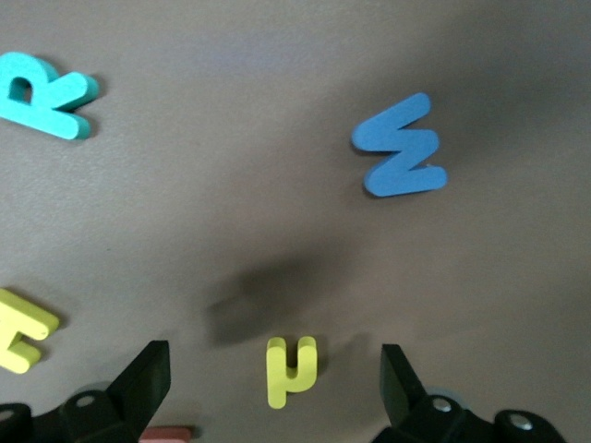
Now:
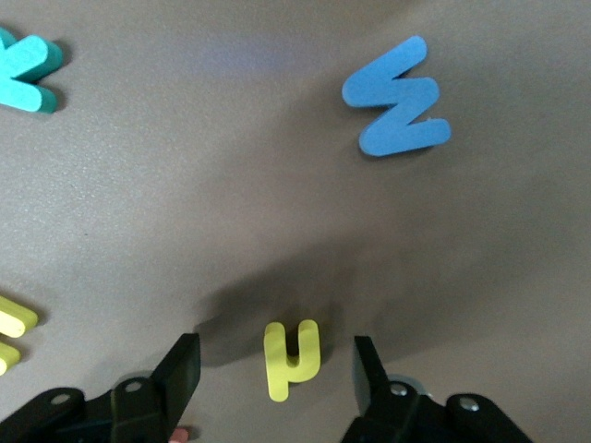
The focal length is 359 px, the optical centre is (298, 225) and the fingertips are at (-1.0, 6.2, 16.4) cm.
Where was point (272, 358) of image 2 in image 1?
[273, 370]
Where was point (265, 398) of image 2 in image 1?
[265, 404]
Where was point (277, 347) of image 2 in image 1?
[278, 360]
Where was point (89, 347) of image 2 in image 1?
[104, 349]
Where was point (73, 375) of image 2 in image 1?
[87, 373]
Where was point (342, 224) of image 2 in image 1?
[343, 252]
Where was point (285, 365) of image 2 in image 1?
[284, 377]
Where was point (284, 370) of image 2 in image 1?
[283, 381]
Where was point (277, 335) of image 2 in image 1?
[278, 349]
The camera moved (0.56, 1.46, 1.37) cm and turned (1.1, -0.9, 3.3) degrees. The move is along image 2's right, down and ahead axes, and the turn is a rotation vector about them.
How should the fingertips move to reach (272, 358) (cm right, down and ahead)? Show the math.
Same point in image 1: (273, 370)
Lens distortion: small
Corrected for the turn = (273, 370) rotated by (-1.1, 0.9, -3.3) degrees = (287, 379)
Parallax in y = 379 - 358 = 21 px
Pixels from centre = 379 - 225 = 154 px
Depth = (focal length · move down - pixels from centre · move ahead) / parallax = (359 · 1.46 - 154 · 1.37) / 21 = (524.14 - 210.98) / 21 = 313.16 / 21 = 14.9 cm
Right of the camera = (x - centre x) · depth / focal length = (272 - 298) · 14.9 / 359 = -1.1 cm
Down from the camera = (y - centre y) · depth / focal length = (358 - 225) · 14.9 / 359 = 5.5 cm
From the fingertips = (right, down, depth) - fingertips = (-1.1, 5.5, 14.9) - (-1.0, 6.2, 16.4) = (-0.1, -0.7, -1.5) cm
Would the fingertips close on that exact spot? yes
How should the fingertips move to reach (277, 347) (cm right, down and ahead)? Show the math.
Same point in image 1: (278, 360)
Lens distortion: small
Corrected for the turn = (278, 360) rotated by (-1.1, 0.9, -3.3) degrees = (292, 369)
Parallax in y = 369 - 347 = 22 px
Pixels from centre = 369 - 225 = 144 px
Depth = (focal length · move down - pixels from centre · move ahead) / parallax = (359 · 1.46 - 144 · 1.37) / 22 = (524.14 - 197.28) / 22 = 326.86 / 22 = 14.9 cm
Right of the camera = (x - centre x) · depth / focal length = (277 - 298) · 14.9 / 359 = -0.9 cm
Down from the camera = (y - centre y) · depth / focal length = (347 - 225) · 14.9 / 359 = 5.1 cm
From the fingertips = (right, down, depth) - fingertips = (-0.9, 5.1, 14.9) - (-1.0, 6.2, 16.4) = (0.1, -1.1, -1.5) cm
Would the fingertips close on that exact spot? maybe
